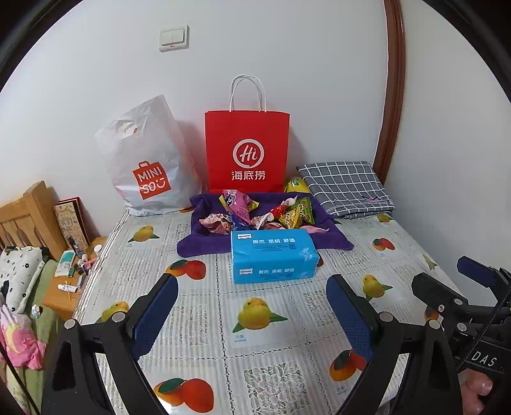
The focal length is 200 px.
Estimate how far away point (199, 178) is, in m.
0.558
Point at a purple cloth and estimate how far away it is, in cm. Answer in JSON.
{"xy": [201, 242], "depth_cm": 39.3}
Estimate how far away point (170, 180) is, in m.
0.476
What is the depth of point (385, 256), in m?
0.405
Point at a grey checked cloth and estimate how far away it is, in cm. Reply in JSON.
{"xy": [348, 189], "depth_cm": 61.6}
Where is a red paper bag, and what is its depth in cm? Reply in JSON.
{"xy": [245, 143], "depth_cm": 49.3}
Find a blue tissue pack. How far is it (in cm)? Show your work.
Location: (284, 254)
Opposite edges: (231, 257), (317, 253)
Apparent size = √((317 - 231)² + (257 - 253)²) = 86 px
Real size ≈ 15.2 cm
Depth = focal length × real size / apparent size = 200 × 15.2 / 86 = 35.3 cm
